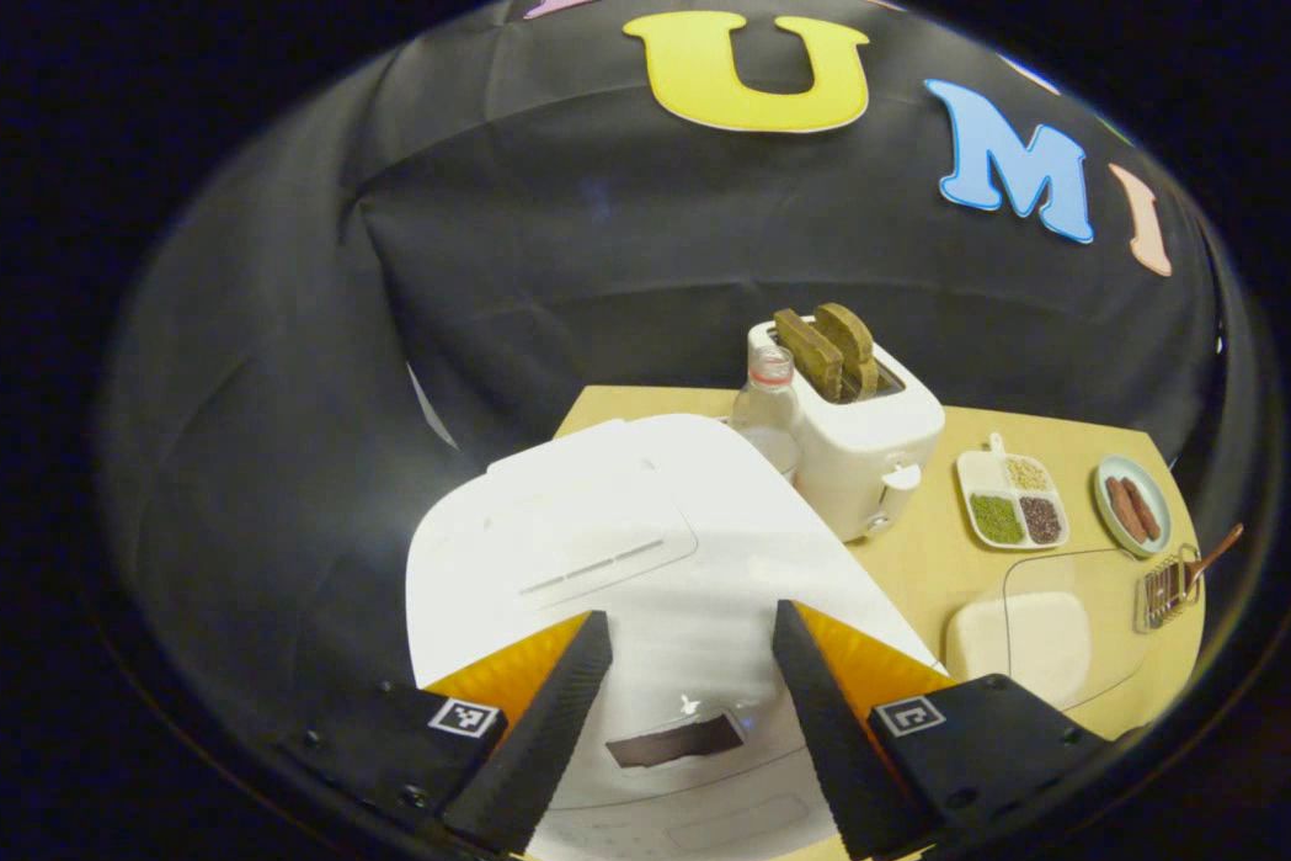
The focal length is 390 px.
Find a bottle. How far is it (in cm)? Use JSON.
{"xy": [764, 402], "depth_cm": 36.7}
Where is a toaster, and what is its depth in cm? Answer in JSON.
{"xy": [868, 439], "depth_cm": 33.2}
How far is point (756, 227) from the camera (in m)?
0.487
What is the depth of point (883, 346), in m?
0.615
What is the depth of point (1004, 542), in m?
0.373
